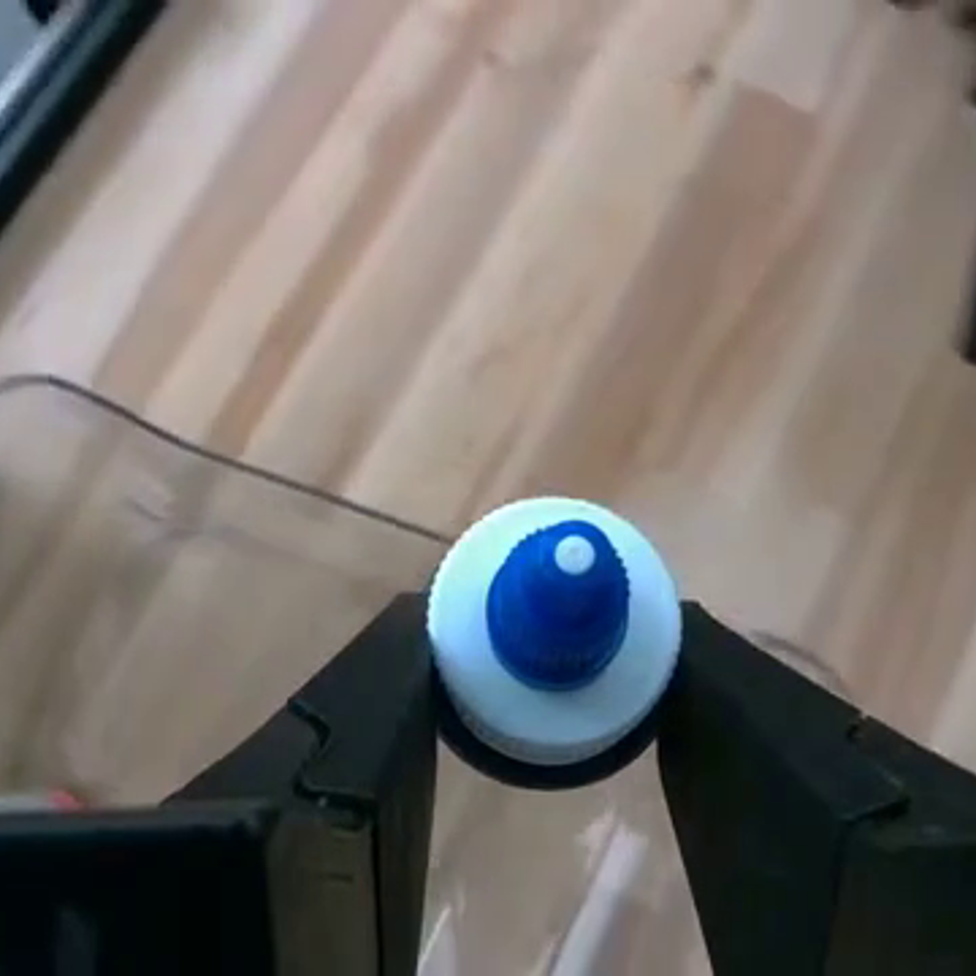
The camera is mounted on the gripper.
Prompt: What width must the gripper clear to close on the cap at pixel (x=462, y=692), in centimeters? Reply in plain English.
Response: The cap at pixel (x=462, y=692): about 2.6 centimetres.

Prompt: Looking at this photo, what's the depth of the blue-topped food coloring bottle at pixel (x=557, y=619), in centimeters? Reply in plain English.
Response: The blue-topped food coloring bottle at pixel (x=557, y=619) sits about 8.0 centimetres away.

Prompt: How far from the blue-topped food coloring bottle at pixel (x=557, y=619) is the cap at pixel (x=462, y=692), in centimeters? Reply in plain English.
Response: Approximately 1.5 centimetres.

